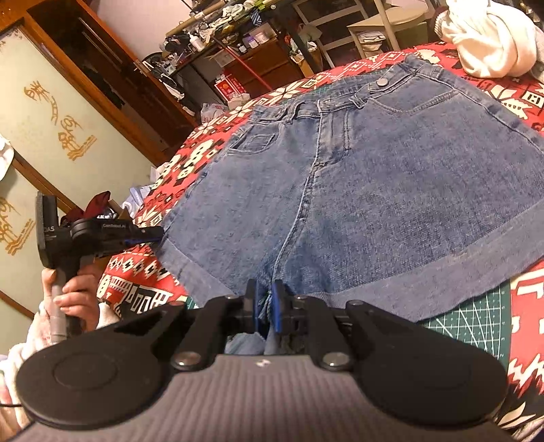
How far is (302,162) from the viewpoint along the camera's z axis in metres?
0.28

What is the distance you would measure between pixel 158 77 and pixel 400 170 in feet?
7.27

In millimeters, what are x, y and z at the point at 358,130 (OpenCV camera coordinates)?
(106, -106, 254)

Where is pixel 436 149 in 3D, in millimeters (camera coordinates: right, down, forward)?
(155, -68, 181)

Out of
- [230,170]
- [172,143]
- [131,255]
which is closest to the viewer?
[230,170]

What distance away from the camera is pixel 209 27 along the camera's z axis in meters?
1.49

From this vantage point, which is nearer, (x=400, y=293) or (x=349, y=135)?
(x=400, y=293)

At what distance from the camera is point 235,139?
16.75 inches

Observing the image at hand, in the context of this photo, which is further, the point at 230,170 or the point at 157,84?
the point at 157,84

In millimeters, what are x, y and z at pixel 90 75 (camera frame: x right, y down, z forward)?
(-1967, -1699, 1994)

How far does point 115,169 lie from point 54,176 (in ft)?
1.56

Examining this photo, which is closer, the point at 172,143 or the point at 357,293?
the point at 357,293

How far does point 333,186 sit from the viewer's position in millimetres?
227

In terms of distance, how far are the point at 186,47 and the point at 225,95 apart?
57.7 cm

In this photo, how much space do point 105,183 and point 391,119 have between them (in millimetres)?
1768

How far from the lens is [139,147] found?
5.617 ft

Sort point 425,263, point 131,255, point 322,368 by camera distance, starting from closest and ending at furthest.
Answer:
point 322,368, point 425,263, point 131,255

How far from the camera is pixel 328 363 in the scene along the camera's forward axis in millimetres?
53

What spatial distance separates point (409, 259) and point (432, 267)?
0.059 ft

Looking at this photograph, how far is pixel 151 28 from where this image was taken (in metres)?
1.68

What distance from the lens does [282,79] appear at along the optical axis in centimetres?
165.5

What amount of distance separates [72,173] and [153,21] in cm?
161.2

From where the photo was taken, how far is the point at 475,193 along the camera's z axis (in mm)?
138
